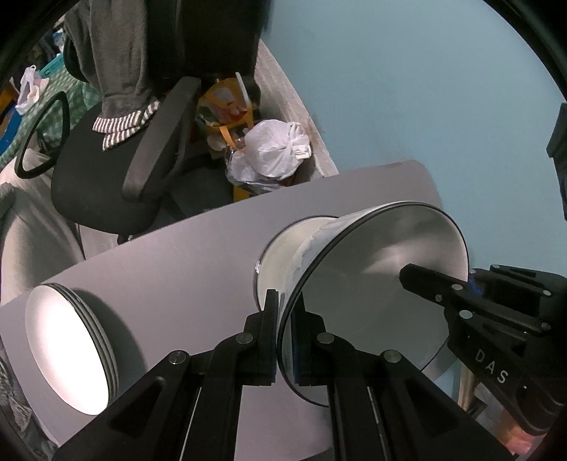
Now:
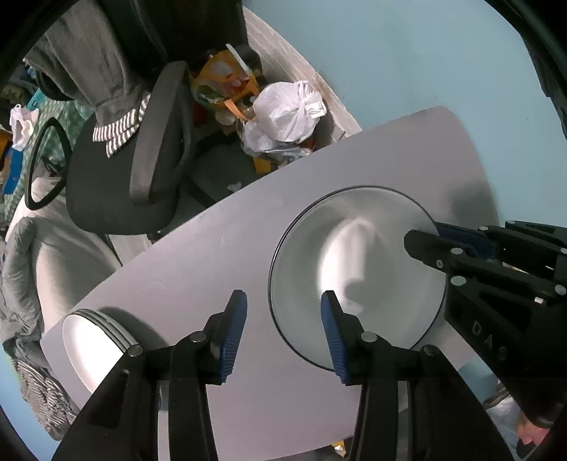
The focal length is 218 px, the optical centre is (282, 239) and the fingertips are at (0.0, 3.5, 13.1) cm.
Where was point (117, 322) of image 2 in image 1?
[86, 303]
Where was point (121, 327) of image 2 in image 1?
[89, 309]
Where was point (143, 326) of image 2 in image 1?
[111, 313]
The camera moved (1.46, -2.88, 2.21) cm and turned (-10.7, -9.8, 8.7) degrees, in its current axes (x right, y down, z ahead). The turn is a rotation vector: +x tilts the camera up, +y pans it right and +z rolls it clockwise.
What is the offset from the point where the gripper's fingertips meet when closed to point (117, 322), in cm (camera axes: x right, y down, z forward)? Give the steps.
Match in image 1: (86, 303)
Lens distortion: too large to triangulate
Estimated depth ≈ 18.9 cm
Right of the camera ≈ -19.6 cm
Down from the camera ≈ 9.8 cm
From the fingertips = (right, down, depth) − fingertips = (-19.6, 9.8, 18.9) − (0.0, 3.5, 13.1) = (-19.6, 6.3, 5.8) cm
Is that point where the fingertips would close? no
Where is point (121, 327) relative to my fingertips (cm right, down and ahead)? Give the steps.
Match in image 1: (89, 309)
Lens distortion: too large to triangulate
Estimated depth ≈ 18.6 cm
Right of the camera ≈ -18.7 cm
Down from the camera ≈ 10.2 cm
From the fingertips = (right, down, depth) − fingertips = (-18.7, 10.2, 18.6) − (0.0, 3.5, 13.1) = (-18.7, 6.7, 5.5) cm
Is that point where the fingertips would close? no
